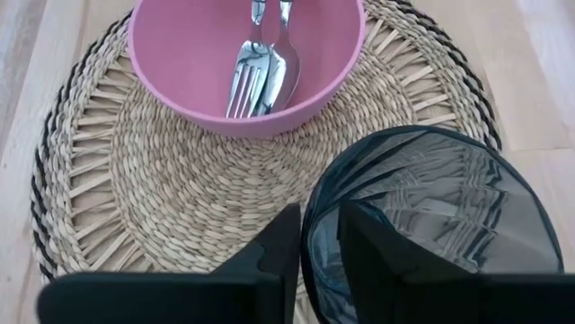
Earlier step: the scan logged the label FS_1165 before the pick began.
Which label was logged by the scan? FS_1165
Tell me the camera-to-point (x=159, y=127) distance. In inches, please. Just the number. 9.7
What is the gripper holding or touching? The gripper is holding a dark, see-through cup or bowl by its rim.
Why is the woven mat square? It isn't; the mat is round.
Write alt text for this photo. A gripper holds a dark translucent container beside a pink bowl with a fork and spoon on a round woven mat.
